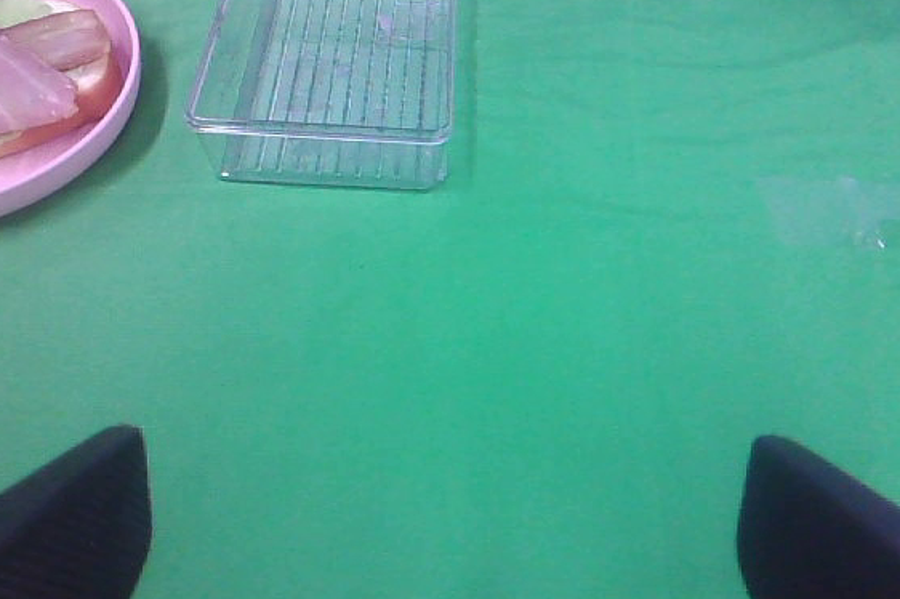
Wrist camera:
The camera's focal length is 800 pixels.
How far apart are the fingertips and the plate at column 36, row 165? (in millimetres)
386
